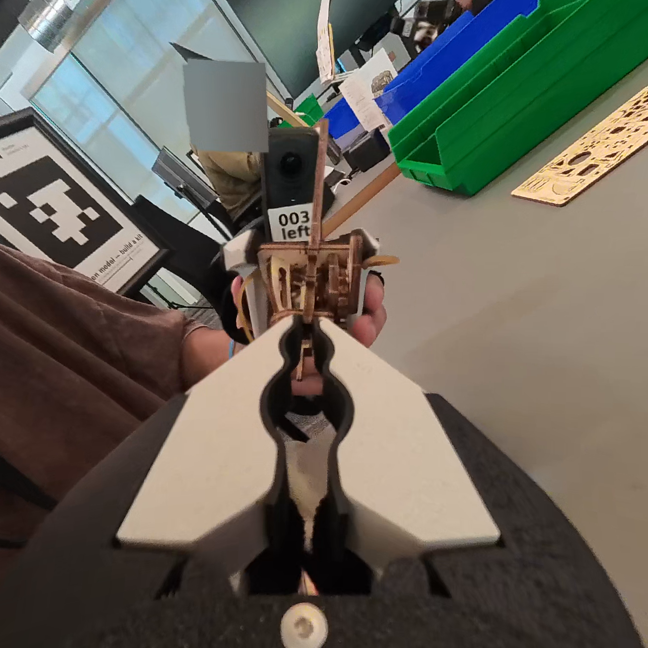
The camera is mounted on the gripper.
depth of the point at <205, 283>:
133.9 cm
depth separation the point at <327, 248> to the green bin at <525, 97>:
34.5 cm
distance from camera to the model at <312, 276>:
15.1 cm
farther from camera (the cut-out wooden sheet at <621, 141> vs the point at <6, 395>):
The cut-out wooden sheet at <621, 141>
lens-to-point at <598, 375> distance:
24.7 cm
depth offset the point at <144, 173> relative to the framed marker sign at <48, 207>:
436.8 cm
the model at <312, 276> → the framed marker sign at <48, 207> length:
65.7 cm
